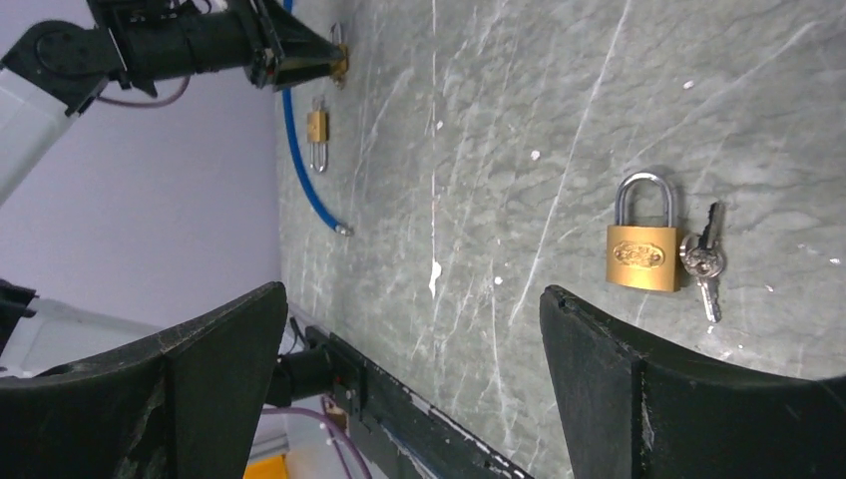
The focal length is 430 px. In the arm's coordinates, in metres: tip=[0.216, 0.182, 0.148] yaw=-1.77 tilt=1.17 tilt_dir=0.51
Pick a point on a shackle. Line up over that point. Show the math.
Shackle: at (641, 177)
Going straight down, the gripper lands at: (633, 260)
Error right in the picture ≈ 0.001 m
Error up in the picture ≈ 0.042 m
Picture right, in the arm's axes = (cos(yaw), sin(yaw)) = (cos(-1.77), sin(-1.77)) = (-0.198, -0.980)
Picture up, in the arm's axes = (-sin(yaw), cos(yaw)) = (0.980, -0.198)
Move = error right * picture right + error up * picture up = 0.001 * (-0.198, -0.980) + 0.042 * (0.980, -0.198) = (0.041, -0.009) m
New position = tip + move = (0.216, 0.182) + (0.041, -0.009) = (0.257, 0.173) m
Length of the move = sqrt(0.041^2 + (-0.009)^2) = 0.042 m
Lined up before moving (within 0.02 m)? 0.042 >= 0.02, so no
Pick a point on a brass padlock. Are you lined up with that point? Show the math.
Brass padlock: at (641, 251)
Going straight down, the gripper lands at: (633, 260)
Error right in the picture ≈ 0.004 m
Error up in the picture ≈ 0.005 m
Picture right, in the arm's axes = (cos(yaw), sin(yaw)) = (cos(-1.77), sin(-1.77)) = (-0.198, -0.980)
Picture up, in the arm's axes = (-sin(yaw), cos(yaw)) = (0.980, -0.198)
Move = error right * picture right + error up * picture up = 0.004 * (-0.198, -0.980) + 0.005 * (0.980, -0.198) = (0.004, -0.005) m
New position = tip + move = (0.216, 0.182) + (0.004, -0.005) = (0.220, 0.177) m
Length of the move = sqrt(0.004^2 + (-0.005)^2) = 0.006 m
Lined up (within 0.02 m)? 0.006 < 0.02, so yes
